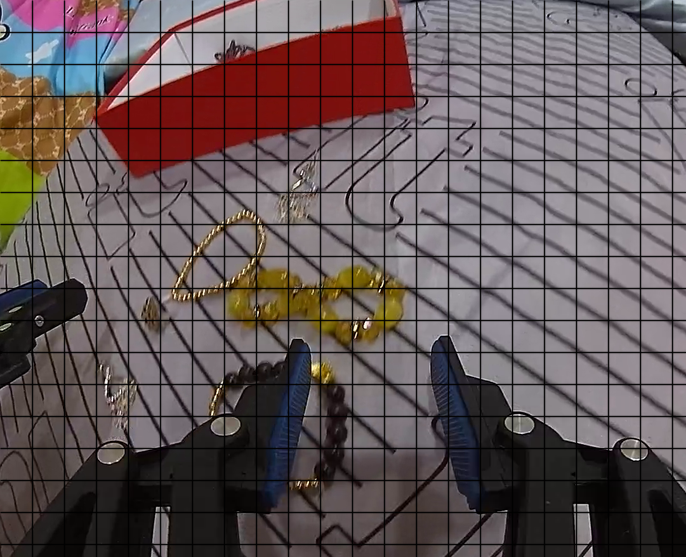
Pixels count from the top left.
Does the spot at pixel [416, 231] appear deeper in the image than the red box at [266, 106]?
no
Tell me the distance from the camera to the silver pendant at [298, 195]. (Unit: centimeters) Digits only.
21.8
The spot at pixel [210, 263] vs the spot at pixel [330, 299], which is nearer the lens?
spot at pixel [330, 299]
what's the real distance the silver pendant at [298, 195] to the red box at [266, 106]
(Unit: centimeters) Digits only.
7.1
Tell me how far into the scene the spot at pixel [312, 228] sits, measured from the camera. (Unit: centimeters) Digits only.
20.3
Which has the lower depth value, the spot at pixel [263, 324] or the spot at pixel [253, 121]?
spot at pixel [263, 324]
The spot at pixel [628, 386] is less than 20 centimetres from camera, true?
yes
